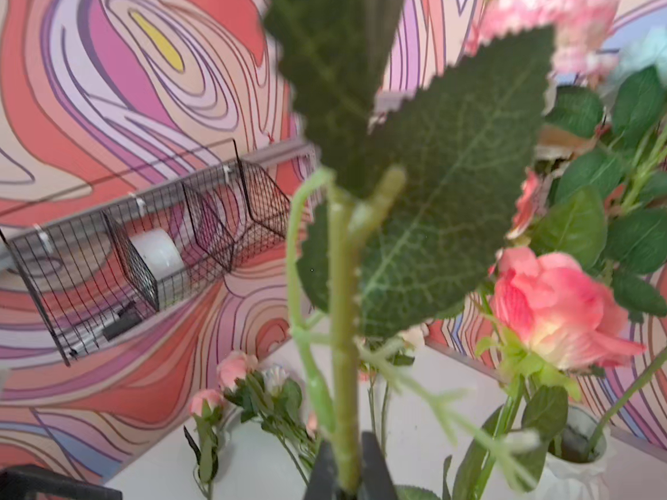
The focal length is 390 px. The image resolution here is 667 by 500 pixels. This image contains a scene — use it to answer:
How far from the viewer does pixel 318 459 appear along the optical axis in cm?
8.5

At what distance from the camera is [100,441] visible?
2.250 feet

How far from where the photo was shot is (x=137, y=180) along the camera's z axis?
62.3 cm

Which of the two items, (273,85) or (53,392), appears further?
(273,85)

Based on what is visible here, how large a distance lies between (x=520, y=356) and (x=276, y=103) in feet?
2.236

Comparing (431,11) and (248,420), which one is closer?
(431,11)

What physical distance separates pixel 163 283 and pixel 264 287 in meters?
0.356

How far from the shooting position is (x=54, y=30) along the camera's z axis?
20.06 inches

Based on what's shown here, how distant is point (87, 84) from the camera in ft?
1.797

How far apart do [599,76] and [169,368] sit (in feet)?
2.514

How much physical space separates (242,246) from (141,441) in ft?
1.262

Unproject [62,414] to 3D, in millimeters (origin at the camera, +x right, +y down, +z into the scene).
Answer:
(-430, 245, 636)

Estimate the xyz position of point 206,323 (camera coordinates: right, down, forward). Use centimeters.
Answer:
(-25.2, 13.6, 78.3)

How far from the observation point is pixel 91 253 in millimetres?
584

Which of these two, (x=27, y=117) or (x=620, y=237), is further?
(x=27, y=117)

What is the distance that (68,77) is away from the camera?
1.746 ft

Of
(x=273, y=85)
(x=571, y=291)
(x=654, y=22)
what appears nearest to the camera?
(x=571, y=291)

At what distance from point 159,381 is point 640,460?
78.4 centimetres

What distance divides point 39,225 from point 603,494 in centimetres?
71.1

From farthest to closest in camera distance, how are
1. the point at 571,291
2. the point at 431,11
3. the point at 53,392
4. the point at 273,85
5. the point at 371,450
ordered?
1. the point at 273,85
2. the point at 53,392
3. the point at 431,11
4. the point at 571,291
5. the point at 371,450

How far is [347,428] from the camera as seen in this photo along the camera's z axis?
0.078 metres

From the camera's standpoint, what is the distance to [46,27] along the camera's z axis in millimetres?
504

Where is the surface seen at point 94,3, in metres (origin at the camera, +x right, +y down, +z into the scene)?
(-0.331, -0.321, 0.532)
